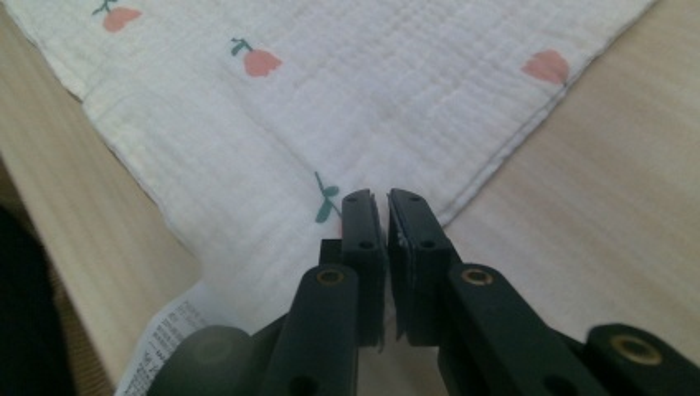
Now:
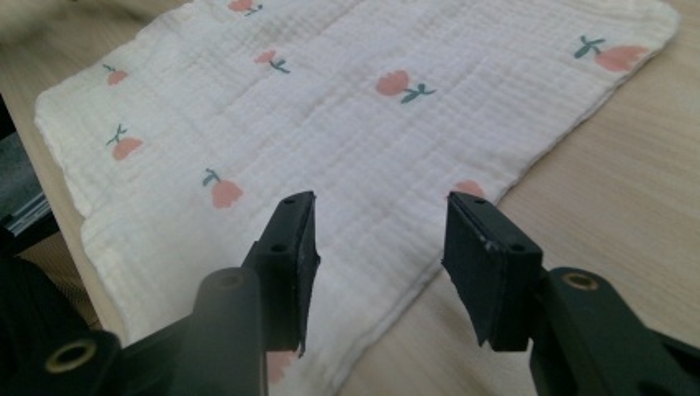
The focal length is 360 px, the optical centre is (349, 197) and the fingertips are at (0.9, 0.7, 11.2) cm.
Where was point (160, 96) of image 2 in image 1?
out of view
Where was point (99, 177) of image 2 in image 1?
[91, 51]
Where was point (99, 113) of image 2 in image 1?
out of view
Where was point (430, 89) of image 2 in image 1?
out of view
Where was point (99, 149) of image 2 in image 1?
[84, 20]
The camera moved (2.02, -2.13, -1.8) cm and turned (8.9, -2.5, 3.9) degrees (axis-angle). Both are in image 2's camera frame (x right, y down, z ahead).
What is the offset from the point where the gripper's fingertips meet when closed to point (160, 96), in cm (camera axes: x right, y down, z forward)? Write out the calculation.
Match in image 1: out of view, so can't triangulate
Depth by eye ≈ 21.7 cm
Right of the camera = (x − centre x) × depth ÷ focal length = (160 − 349) × 21.7 ÷ 360 = -11.4 cm
Down from the camera = (y − centre y) × depth ÷ focal length = (96 − 197) × 21.7 ÷ 360 = -6.1 cm
Offset = (right, down, depth) − fingertips = (-11.4, -6.1, 21.7) − (0.9, 0.7, 11.2) = (-12.3, -6.8, 10.5) cm
Between the fingers? no
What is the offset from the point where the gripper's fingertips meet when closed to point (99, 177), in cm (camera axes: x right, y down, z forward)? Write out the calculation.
Match in image 1: (91, 51)
Lens distortion: small
Corrected for the turn = (91, 51) rotated by (-8.9, 2.5, -3.9) degrees = (118, 132)
Shift in y = 132 − 177 = -45 px
Pixels from centre = 132 − 197 = -65 px
Depth = (focal length × move down − pixels from centre × move ahead) ÷ shift = (360 × (-2.13) − (-65) × (-1.8)) ÷ (-45) = (-766.8 − 117) ÷ (-45) = -883.8 ÷ (-45) = 19.6 cm
Right of the camera = (x − centre x) × depth ÷ focal length = (99 − 349) × 19.6 ÷ 360 = -13.6 cm
Down from the camera = (y − centre y) × depth ÷ focal length = (177 − 197) × 19.6 ÷ 360 = -1.1 cm
Offset = (right, down, depth) − fingertips = (-13.6, -1.1, 19.6) − (0.9, 0.7, 11.2) = (-14.5, -1.8, 8.4) cm
Between the fingers? no
